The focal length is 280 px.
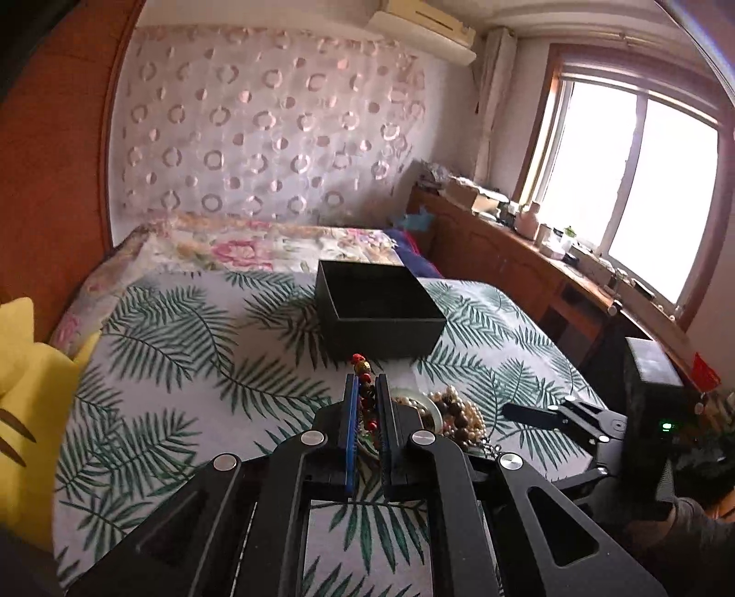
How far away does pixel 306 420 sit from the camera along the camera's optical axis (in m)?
0.228

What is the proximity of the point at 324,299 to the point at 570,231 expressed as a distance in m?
1.682

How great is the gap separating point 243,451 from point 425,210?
2.164 metres

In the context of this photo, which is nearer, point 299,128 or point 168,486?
point 168,486

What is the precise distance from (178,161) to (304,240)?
125.5cm

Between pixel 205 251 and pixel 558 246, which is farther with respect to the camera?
pixel 558 246

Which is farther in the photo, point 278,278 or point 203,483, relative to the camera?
point 278,278

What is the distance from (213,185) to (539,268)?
2.125 m

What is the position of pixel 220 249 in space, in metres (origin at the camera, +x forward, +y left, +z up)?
(1.034, 0.604, 0.261)

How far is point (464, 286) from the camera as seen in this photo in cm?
53.0

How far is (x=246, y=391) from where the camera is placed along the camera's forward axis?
0.236 m

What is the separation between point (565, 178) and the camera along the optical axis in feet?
4.871

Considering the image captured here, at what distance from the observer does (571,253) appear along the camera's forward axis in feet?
4.551

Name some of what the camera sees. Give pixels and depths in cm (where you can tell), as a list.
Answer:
- floral bed (257, 248): 112.2 cm
- red cord necklace (364, 391)
- yellow cushion (32, 391)

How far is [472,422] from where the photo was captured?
251mm

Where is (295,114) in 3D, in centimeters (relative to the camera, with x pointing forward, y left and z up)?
(156.2, 49.8, 137.4)

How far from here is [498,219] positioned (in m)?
1.705

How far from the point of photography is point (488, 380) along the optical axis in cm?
32.1
